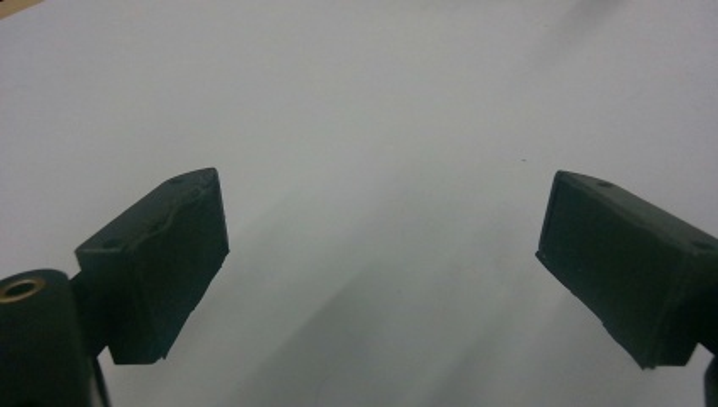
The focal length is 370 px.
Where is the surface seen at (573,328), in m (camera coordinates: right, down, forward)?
(0.066, 0.038, 0.113)

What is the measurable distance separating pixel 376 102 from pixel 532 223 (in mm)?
90

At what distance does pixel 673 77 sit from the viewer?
0.166 metres

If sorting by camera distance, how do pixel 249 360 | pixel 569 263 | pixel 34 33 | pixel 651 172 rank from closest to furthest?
pixel 569 263, pixel 249 360, pixel 651 172, pixel 34 33

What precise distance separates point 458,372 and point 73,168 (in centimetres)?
19.2

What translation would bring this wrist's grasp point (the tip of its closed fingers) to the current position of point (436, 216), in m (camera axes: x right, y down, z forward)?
(0.024, 0.009, 0.032)

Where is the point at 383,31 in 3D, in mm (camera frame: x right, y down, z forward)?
(14, -99, 211)

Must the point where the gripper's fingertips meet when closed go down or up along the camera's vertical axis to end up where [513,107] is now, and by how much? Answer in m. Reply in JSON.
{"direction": "up", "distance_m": 0.039}

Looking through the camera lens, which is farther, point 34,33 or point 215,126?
point 34,33

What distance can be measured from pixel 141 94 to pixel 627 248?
23.0 centimetres

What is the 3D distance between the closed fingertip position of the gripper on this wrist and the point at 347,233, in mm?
37

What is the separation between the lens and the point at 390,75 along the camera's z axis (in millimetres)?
188

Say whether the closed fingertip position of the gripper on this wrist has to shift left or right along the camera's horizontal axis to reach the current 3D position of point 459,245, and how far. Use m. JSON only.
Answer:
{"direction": "right", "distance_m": 0.031}

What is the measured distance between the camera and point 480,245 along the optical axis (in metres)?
0.131

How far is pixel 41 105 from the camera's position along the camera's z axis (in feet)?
0.684

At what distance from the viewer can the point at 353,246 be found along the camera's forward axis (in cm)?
13.6

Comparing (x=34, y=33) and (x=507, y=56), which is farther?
(x=34, y=33)

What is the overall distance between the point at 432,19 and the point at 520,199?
0.128 metres

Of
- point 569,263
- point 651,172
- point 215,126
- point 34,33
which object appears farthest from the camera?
point 34,33

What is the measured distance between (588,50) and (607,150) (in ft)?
0.219

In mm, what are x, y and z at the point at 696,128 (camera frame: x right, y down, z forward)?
(138, -31, 150)

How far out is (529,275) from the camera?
12.3cm

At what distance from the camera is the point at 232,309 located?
127 millimetres

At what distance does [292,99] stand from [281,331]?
0.115 metres

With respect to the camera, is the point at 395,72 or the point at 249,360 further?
the point at 395,72

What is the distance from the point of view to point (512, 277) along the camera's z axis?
0.123 meters

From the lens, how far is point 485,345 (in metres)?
0.112
